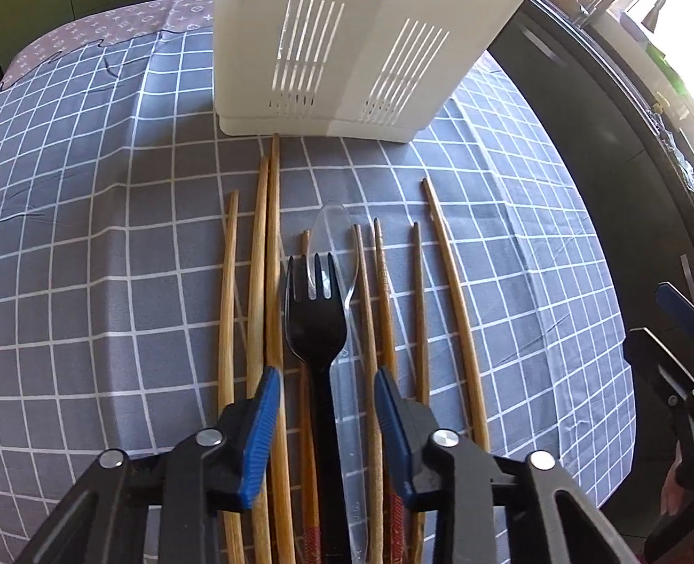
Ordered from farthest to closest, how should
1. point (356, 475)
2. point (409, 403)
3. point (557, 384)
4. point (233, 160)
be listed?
point (557, 384) > point (233, 160) > point (356, 475) > point (409, 403)

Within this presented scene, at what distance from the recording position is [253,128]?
0.563 feet

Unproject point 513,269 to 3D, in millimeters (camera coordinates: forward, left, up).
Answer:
(207, -115, 10)

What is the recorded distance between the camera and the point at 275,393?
10.7 cm

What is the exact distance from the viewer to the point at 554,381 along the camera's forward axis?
0.624ft

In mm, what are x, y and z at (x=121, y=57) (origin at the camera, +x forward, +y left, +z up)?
(176, 182, 192)

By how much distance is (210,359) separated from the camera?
0.135 meters

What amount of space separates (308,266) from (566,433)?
21.5cm

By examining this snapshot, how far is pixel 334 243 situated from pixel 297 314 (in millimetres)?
49

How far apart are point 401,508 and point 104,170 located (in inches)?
9.66

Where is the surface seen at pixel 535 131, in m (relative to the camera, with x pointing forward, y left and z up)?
(0.293, -0.211, 0.168)

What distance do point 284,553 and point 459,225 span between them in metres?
0.211

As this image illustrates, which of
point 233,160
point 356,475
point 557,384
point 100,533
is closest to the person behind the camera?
point 100,533

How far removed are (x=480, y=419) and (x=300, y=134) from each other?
0.648 feet

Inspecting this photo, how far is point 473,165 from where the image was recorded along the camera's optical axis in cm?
22.7

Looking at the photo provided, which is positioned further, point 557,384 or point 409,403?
point 557,384

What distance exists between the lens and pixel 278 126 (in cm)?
17.5

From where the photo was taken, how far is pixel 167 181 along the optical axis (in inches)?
6.10

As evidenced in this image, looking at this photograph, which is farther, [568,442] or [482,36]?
[568,442]

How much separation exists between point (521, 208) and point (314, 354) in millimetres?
201

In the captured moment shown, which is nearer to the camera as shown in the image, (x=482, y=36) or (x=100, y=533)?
(x=100, y=533)

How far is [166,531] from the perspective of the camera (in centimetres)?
4.1

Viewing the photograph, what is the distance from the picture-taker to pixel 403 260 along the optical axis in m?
0.182
